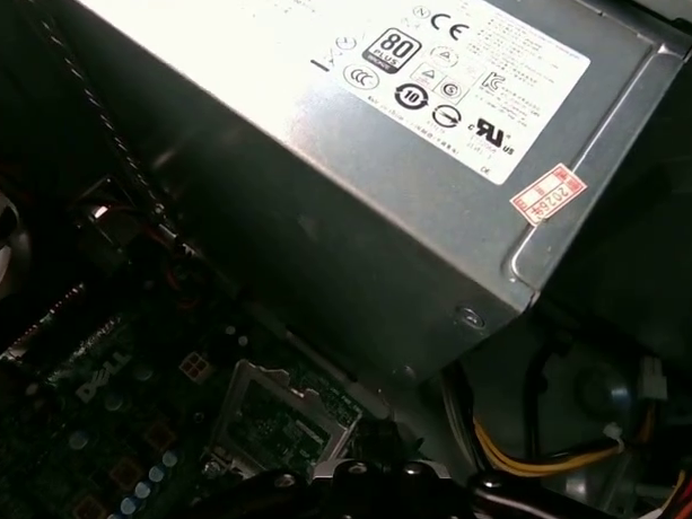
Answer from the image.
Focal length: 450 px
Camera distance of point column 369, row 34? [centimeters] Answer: 9.7 cm
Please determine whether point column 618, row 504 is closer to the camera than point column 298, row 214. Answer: no
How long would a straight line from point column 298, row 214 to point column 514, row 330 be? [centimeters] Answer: 16.4 cm
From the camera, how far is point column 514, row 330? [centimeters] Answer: 22.9 cm
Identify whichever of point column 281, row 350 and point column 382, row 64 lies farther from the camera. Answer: point column 281, row 350
